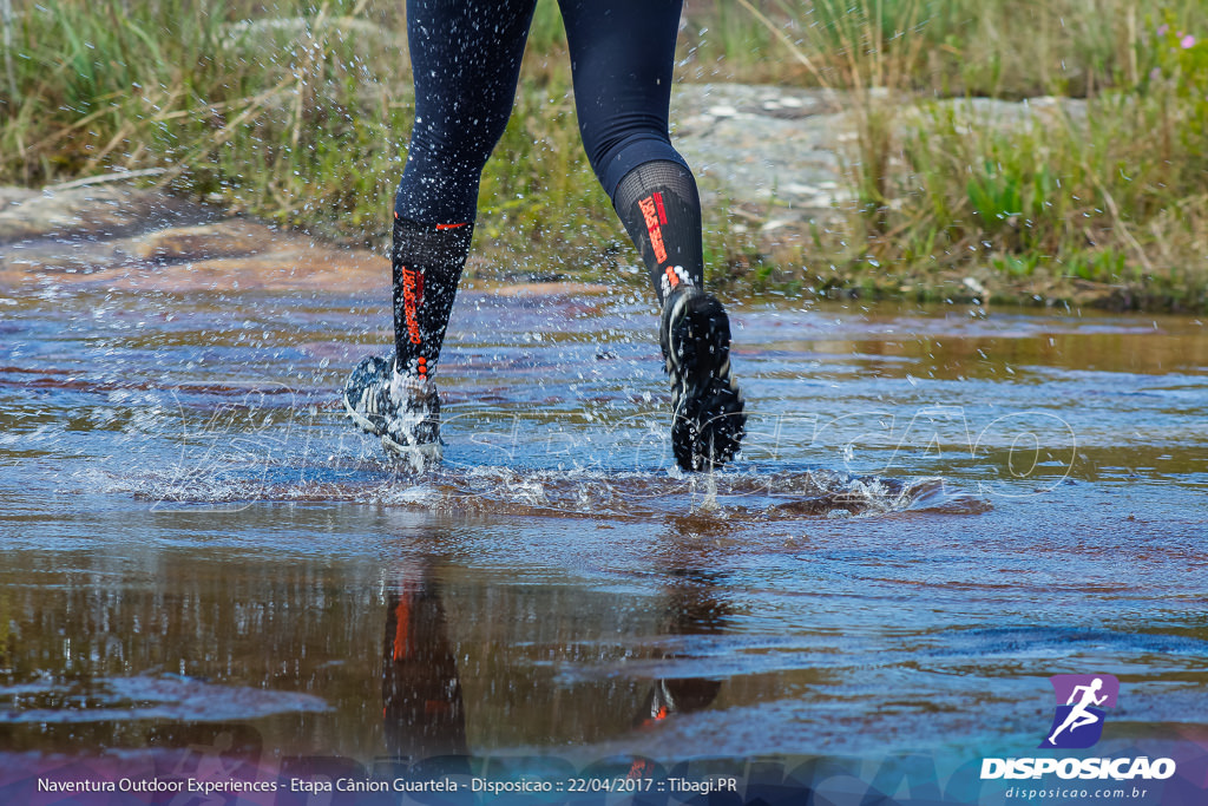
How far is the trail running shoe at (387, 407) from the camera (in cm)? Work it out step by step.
Opposite edges: (345, 387), (442, 456)
Physical span across the line of sight ≈ 21.1 cm
Apparent span = √((442 - 345)² + (456 - 387)²) = 119 px
Focal length ≈ 2940 px
Distance = focal length · physical span / apparent span = 2940 · 21.1 / 119 = 521.3 cm
